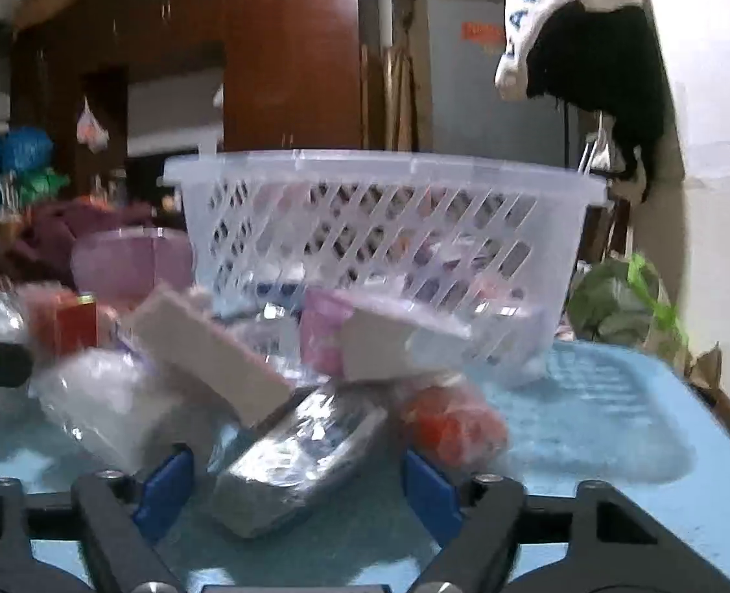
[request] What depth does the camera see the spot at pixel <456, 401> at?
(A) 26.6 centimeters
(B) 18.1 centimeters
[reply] B
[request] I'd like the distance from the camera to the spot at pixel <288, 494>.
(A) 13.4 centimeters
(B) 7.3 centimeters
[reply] A
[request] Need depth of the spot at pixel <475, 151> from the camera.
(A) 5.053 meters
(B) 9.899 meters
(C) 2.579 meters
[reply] C
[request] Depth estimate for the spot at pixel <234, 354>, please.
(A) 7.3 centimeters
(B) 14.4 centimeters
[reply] B
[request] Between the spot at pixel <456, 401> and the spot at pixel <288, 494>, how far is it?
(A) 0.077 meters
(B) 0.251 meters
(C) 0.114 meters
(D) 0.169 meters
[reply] A
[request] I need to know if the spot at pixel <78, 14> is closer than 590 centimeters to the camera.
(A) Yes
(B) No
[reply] A
